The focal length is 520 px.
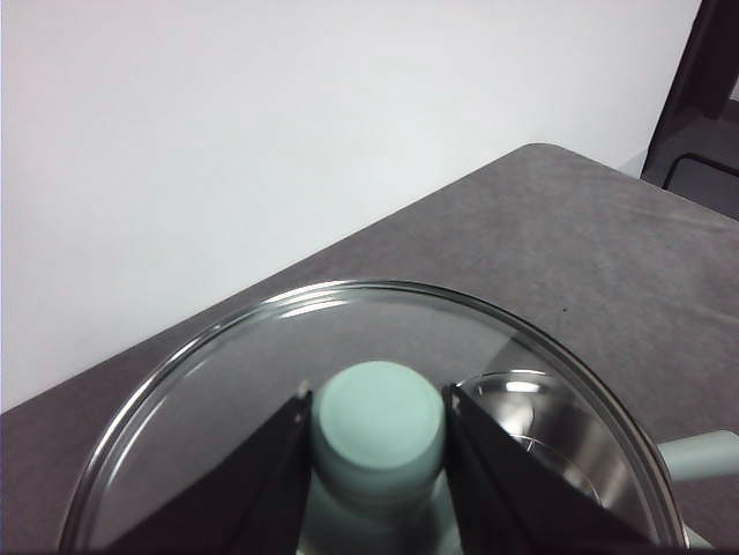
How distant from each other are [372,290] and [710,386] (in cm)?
53.5

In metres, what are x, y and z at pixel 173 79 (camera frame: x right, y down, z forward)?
(-0.180, -0.175, 0.465)

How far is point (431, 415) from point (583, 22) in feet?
3.18

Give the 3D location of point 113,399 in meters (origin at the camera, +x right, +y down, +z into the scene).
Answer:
(-0.268, 0.123, 0.533)

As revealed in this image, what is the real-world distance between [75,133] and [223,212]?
17.1 centimetres

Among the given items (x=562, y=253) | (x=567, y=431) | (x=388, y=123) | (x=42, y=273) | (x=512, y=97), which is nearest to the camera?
(x=567, y=431)

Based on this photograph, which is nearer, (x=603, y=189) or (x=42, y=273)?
(x=42, y=273)

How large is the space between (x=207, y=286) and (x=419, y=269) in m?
0.27

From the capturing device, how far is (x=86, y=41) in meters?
0.40

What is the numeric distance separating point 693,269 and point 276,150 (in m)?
0.57

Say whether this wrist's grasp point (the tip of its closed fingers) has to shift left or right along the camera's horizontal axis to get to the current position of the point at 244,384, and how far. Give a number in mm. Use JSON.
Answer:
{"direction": "left", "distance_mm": 44}

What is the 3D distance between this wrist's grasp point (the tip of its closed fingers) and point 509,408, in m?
0.06

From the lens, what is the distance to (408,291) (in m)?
0.19

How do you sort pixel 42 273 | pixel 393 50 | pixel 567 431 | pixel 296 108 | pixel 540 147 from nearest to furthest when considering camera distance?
pixel 567 431, pixel 42 273, pixel 296 108, pixel 393 50, pixel 540 147

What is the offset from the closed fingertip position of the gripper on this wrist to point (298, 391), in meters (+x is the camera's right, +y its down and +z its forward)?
(-0.027, 0.007, 0.048)

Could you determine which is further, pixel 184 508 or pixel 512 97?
pixel 512 97

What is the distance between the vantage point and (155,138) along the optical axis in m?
0.48

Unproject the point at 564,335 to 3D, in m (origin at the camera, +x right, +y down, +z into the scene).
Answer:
(0.219, 0.068, 0.620)

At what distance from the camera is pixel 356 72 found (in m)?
0.61

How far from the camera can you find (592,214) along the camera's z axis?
81.2 centimetres

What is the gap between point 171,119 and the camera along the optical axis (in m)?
0.48

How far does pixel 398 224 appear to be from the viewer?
77.4 centimetres

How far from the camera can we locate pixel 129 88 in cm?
44.4

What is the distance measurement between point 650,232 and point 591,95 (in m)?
0.41

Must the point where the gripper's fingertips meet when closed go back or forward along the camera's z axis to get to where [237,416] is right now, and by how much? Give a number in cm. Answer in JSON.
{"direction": "forward", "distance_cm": 4.0}

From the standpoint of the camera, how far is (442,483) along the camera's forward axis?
120 millimetres

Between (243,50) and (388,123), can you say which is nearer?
(243,50)
